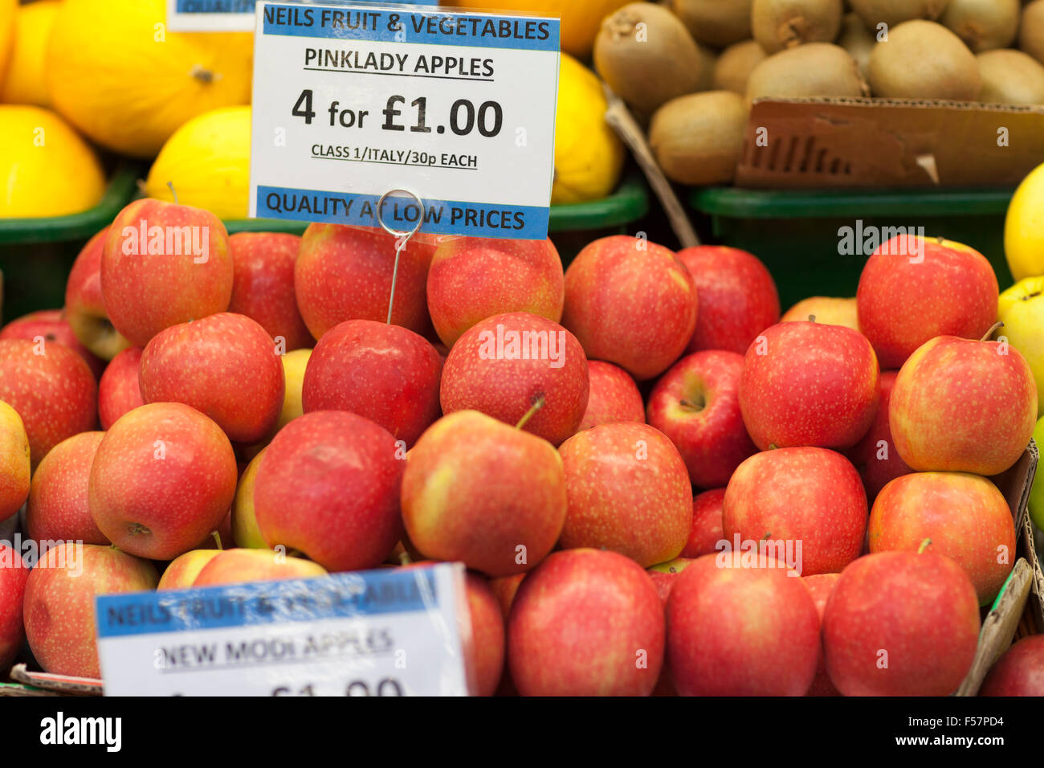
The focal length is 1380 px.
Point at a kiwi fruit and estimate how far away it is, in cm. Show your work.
Location: (807, 73)
Edges: (748, 80), (858, 70)
Span in the image = sqrt((858 - 748)^2 + (80 - 70)^2) = 110 px
True span ≈ 6.8 cm
Depth = focal length * true span / span in the image = 1380 * 6.8 / 110 = 85.3 cm
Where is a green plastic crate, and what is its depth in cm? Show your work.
Location: (560, 223)
Edges: (230, 230), (647, 211)
Span in the image = sqrt((647 - 230)^2 + (230 - 211)^2) = 417 px
True span ≈ 25.7 cm
Depth = focal length * true span / span in the image = 1380 * 25.7 / 417 = 85.1 cm
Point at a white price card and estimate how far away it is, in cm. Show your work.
Location: (292, 639)
Edges: (98, 648), (468, 629)
Span in the image = sqrt((468 - 98)^2 + (648 - 629)^2) = 370 px
True span ≈ 15.2 cm
Depth = focal length * true span / span in the image = 1380 * 15.2 / 370 = 56.7 cm
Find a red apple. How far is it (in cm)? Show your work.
Location: (483, 494)
Edges: (410, 455), (556, 534)
Span in the image = sqrt((556 - 410)^2 + (534 - 455)^2) = 166 px
True span ≈ 7.0 cm
Depth = focal length * true span / span in the image = 1380 * 7.0 / 166 = 58.2 cm
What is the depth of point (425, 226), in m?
0.706
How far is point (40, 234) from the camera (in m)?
0.835
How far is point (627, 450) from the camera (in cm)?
65.0
